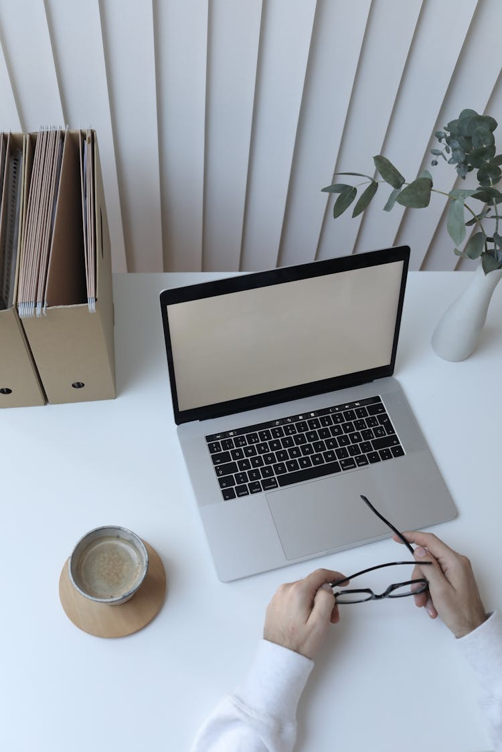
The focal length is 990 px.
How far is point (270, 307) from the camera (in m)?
1.379
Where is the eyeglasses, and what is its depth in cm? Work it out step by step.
Location: (391, 589)
Edge pixels: (357, 602), (410, 545)
Apparent size = √((410 - 357)² + (602 - 545)²) = 78 px
Actual size ≈ 10.4 cm
Distance from the camera = focal length × actual size / apparent size = 990 × 10.4 / 78 = 132.0 cm
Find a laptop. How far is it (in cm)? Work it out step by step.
Location: (298, 410)
Edge pixels: (280, 269), (316, 555)
Apparent size = √((316 - 280)² + (555 - 269)²) = 288 px
Actual size ≈ 41.6 cm
Distance from the camera = focal length × actual size / apparent size = 990 × 41.6 / 288 = 143.0 cm
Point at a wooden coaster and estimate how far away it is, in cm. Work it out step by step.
Location: (117, 613)
Edge pixels: (67, 615), (164, 591)
Apparent size = √((164 - 67)² + (615 - 591)²) = 100 px
Actual size ≈ 13.3 cm
Distance from the camera = focal length × actual size / apparent size = 990 × 13.3 / 100 = 131.7 cm
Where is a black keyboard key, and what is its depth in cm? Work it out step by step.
Location: (308, 474)
Edge pixels: (278, 481), (339, 465)
Apparent size = √((339 - 278)² + (481 - 465)²) = 63 px
Actual size ≈ 9.1 cm
Distance from the camera = focal length × actual size / apparent size = 990 × 9.1 / 63 = 143.0 cm
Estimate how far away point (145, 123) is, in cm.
167.3
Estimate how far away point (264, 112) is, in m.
1.703
